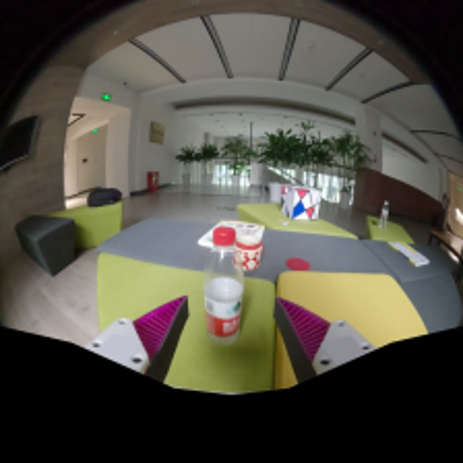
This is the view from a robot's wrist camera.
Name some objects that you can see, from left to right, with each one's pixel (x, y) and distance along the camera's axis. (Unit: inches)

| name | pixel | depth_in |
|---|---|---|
| black bag | [98, 197] | 54.4 |
| red fire extinguisher box | [151, 176] | 189.1 |
| green potted plant | [187, 156] | 237.1 |
| green potted plant | [207, 153] | 229.7 |
| red round lid | [222, 236] | 9.3 |
| plastic water bottle | [224, 273] | 9.9 |
| green potted plant | [238, 153] | 233.3 |
| red white paper cup | [249, 251] | 21.4 |
| white paper | [257, 230] | 35.2 |
| green potted plant | [282, 147] | 136.6 |
| red round lid | [294, 263] | 23.9 |
| green potted plant | [302, 158] | 141.2 |
| green potted plant | [321, 156] | 138.2 |
| green potted plant | [352, 156] | 130.5 |

